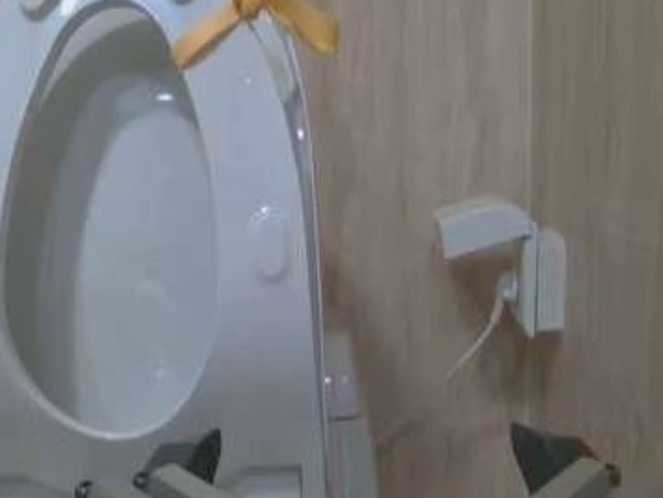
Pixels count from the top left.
1. Based on this photo, what's the distance between the spot at <574, 155> and the spot at <146, 368>?
A: 323 millimeters B: 525 millimeters
B
2. Check whether the spot at <338, 286> lies at a greater depth than the spot at <146, 368>.
A: No B: Yes
B
3. Taking depth into account, what's the distance between the spot at <217, 12> and the spot at <624, 73>?
A: 709 millimeters B: 396 millimeters C: 124 millimeters D: 221 millimeters
B
4. Say the depth of the spot at <217, 12>.
A: 1134 millimeters B: 544 millimeters
B
5. Camera-to-spot at <574, 155> range?
A: 428 millimeters B: 2071 millimeters C: 1224 millimeters D: 724 millimeters
D
6. Estimate the camera's range to the spot at <370, 405>.
A: 925 millimeters B: 2953 millimeters C: 1653 millimeters D: 5278 millimeters
A
7. Camera distance of the spot at <624, 73>?
A: 590 millimeters B: 292 millimeters
A
8. Find the distance between the spot at <148, 153> and the spot at <338, 286>.
A: 369 millimeters B: 223 millimeters
A
